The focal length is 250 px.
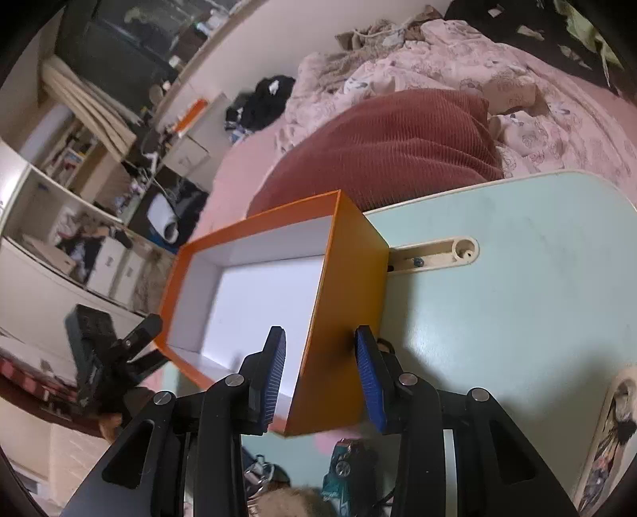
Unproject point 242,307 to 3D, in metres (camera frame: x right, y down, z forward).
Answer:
(-0.083, 0.041, 0.253)

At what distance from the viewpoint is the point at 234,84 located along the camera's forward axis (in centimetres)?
101.7

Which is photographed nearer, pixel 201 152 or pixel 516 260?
pixel 516 260

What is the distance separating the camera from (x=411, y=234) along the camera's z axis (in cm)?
16.8

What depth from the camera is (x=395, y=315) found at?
0.151 m

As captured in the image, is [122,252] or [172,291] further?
[122,252]

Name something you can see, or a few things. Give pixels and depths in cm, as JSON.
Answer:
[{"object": "box", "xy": [255, 302], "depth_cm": 24.2}, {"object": "dark red cushion", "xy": [378, 155], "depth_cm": 20.4}]

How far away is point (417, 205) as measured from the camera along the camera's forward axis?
0.174 metres

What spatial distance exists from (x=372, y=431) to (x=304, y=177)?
0.229 m

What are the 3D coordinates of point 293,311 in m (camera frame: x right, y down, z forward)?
(-0.022, 0.035, 0.203)

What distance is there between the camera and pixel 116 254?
4.366 ft

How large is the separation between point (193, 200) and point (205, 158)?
43.0 cm

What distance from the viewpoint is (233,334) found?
24.5cm

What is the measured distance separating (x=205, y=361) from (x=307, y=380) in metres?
0.188

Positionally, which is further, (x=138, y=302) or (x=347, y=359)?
(x=138, y=302)

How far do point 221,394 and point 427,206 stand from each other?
17.5 centimetres

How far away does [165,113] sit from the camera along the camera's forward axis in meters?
1.217

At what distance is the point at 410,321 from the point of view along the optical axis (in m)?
0.143
